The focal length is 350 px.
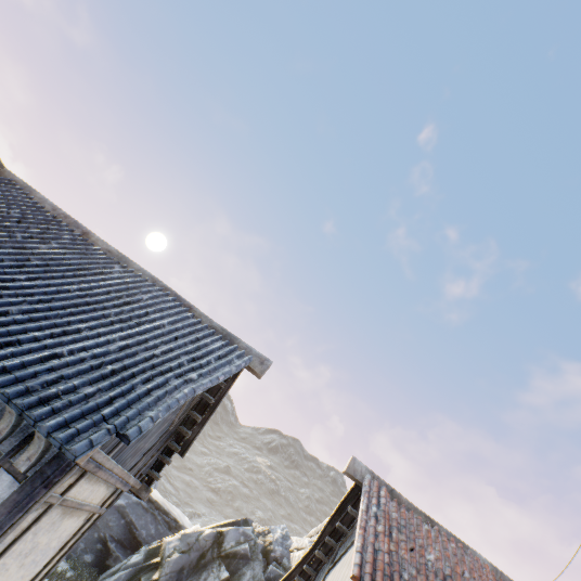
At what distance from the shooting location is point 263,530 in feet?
44.4

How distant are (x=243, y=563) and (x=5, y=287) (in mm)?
11811

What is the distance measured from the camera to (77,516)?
5324 millimetres

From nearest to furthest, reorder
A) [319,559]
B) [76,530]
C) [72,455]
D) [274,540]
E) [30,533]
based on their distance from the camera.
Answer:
[72,455]
[30,533]
[76,530]
[319,559]
[274,540]

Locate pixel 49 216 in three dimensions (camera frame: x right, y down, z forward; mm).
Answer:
(-5196, -1552, 8020)

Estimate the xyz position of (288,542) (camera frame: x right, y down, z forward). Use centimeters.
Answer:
(-4, 999, 1304)

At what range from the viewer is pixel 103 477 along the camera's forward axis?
202 inches

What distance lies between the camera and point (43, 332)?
4.83m

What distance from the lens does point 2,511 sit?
3.82 m

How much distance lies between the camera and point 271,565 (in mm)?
11605

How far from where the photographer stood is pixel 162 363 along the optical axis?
549 centimetres

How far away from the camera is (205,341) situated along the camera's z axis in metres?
6.67

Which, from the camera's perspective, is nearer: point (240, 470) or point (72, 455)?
point (72, 455)

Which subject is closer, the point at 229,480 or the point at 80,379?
the point at 80,379

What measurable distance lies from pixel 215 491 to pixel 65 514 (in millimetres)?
61669

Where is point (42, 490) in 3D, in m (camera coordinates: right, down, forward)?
(-2.82, 2.32, 4.02)

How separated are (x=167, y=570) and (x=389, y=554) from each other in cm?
940

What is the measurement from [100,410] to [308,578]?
6232 mm

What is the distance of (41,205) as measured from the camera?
27.2 feet

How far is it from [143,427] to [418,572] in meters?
5.02

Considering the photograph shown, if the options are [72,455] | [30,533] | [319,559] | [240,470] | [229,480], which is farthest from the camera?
[240,470]

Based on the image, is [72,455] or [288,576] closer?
[72,455]

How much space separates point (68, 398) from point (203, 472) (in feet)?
220
